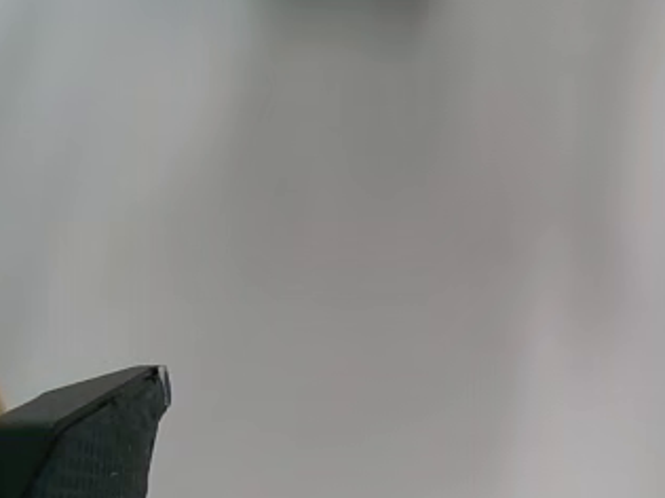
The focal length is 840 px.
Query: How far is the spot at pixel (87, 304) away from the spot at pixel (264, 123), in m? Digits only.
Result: 0.057
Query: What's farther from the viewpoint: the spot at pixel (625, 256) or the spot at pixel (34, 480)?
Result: spot at pixel (625, 256)
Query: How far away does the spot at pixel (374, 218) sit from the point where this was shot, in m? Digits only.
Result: 0.189
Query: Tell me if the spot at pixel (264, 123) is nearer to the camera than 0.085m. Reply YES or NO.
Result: NO
